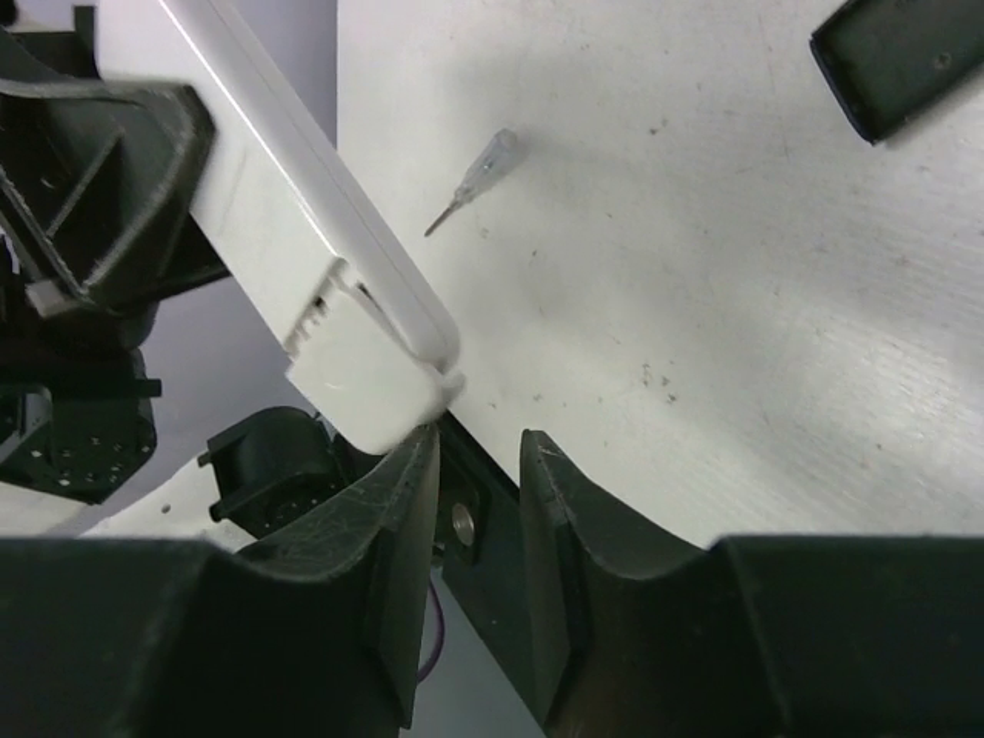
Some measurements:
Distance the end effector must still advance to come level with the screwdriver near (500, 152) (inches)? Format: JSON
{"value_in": 8.3}
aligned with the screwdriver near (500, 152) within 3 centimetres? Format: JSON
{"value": false}
